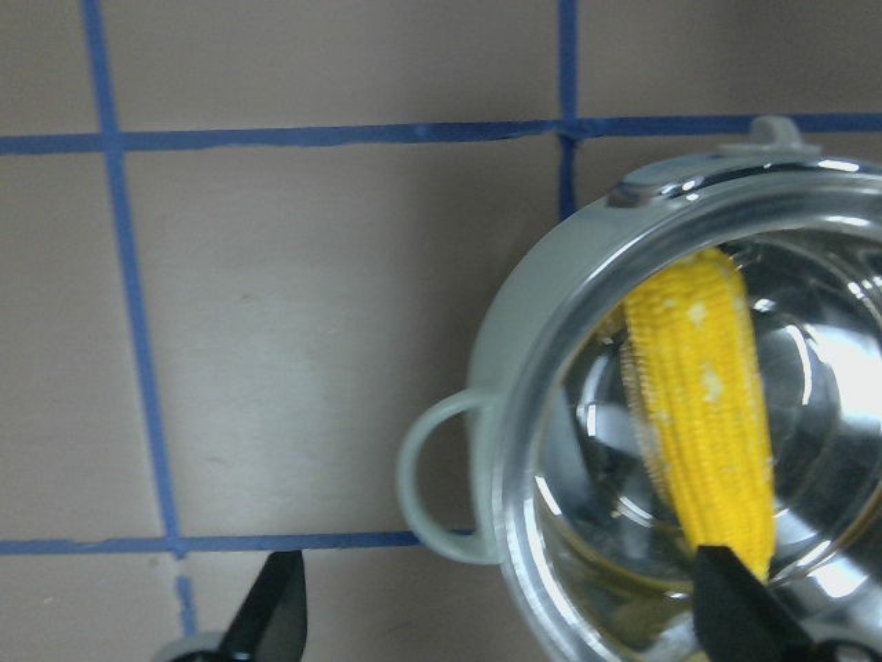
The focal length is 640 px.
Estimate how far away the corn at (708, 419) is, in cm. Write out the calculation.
Actual size ≈ 5.7 cm
Endpoints: (648, 430), (766, 409)
Size in the image = √((766 - 648)² + (430 - 409)²) = 120 px
Distance from the camera = focal length × actual size / size in the image = 640 × 5.7 / 120 = 30.4 cm
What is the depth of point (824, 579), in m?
0.35
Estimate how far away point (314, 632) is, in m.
0.42
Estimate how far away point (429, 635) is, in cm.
41.7
